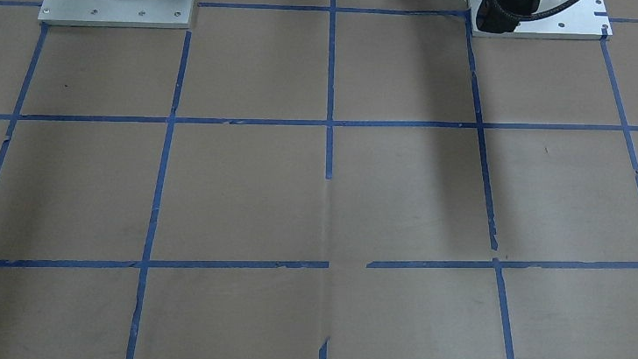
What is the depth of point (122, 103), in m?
0.97
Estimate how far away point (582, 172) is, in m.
0.95
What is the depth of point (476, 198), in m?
0.91
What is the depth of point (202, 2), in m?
1.09
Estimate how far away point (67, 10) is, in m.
1.04
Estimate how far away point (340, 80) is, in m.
1.01
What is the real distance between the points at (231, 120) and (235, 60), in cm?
12.7
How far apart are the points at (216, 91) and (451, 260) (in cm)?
46.5
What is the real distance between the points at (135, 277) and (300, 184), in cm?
26.1
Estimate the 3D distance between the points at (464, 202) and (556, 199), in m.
0.14
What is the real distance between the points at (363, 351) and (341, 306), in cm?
6.7
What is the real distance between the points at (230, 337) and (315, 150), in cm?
30.6
